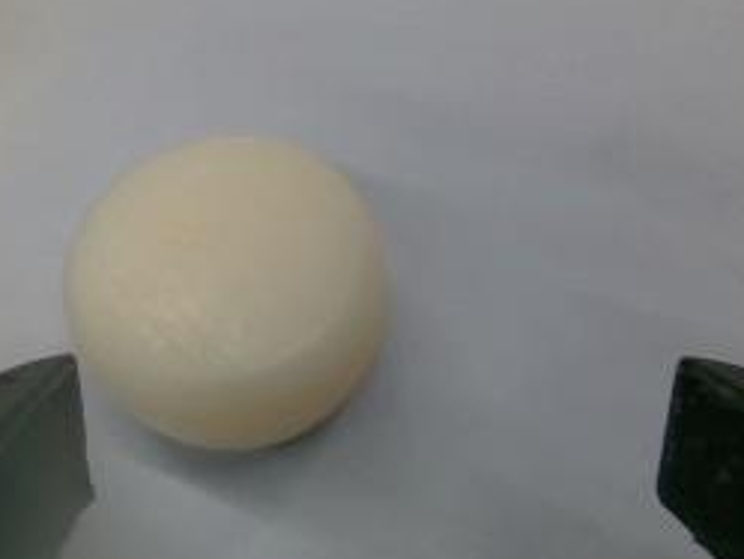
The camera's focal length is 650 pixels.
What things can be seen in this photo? A rounded cream object, two dark gripper fingers, a pale surface
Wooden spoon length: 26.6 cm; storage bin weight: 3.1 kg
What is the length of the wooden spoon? 26.6 cm
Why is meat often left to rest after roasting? Resting lets the juices settle back through the meat so that less is lost when it is cut.
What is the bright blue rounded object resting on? The rounded object is cream, not blue; it rests on a pale surface.
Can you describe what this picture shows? A smooth, cream-coloured rounded object sits on a pale greyish surface, with dark gripper fingertips at the lower left and right edges.
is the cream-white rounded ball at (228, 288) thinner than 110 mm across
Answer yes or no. yes
